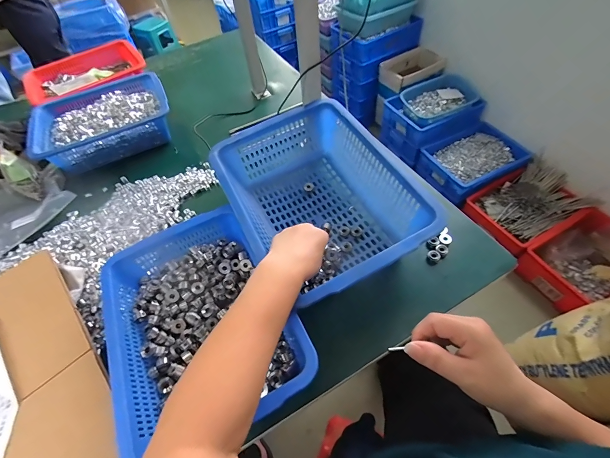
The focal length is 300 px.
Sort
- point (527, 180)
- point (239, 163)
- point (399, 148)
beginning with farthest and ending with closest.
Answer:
1. point (399, 148)
2. point (527, 180)
3. point (239, 163)

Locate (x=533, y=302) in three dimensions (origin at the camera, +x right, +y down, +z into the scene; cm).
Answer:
(87.9, 28.4, 114.9)

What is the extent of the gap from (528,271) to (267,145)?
3.738 ft

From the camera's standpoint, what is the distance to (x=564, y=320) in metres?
0.867

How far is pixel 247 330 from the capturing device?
0.304 meters

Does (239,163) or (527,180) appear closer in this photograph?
(239,163)

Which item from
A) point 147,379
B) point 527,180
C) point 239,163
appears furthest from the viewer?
point 527,180

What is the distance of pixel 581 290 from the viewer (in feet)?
3.834

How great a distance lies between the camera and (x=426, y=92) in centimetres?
164.9

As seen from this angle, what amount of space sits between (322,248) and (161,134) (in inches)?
22.22

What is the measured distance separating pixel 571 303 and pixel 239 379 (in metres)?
1.315

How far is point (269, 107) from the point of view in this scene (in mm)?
790

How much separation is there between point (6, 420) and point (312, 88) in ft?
2.230

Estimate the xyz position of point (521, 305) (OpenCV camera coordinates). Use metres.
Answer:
(0.841, 0.295, 1.155)

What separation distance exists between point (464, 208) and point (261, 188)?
45.05 inches

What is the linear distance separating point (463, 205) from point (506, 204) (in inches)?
6.83

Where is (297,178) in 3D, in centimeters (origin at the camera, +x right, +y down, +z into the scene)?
(-1.6, -10.8, 63.9)

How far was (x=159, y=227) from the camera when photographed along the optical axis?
0.603 metres

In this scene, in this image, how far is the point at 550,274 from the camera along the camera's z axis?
111.1cm

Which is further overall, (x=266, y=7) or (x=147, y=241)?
(x=266, y=7)

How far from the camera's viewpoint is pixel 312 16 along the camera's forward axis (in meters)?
0.480

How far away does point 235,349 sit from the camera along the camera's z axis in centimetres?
29.0

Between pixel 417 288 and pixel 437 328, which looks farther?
pixel 417 288
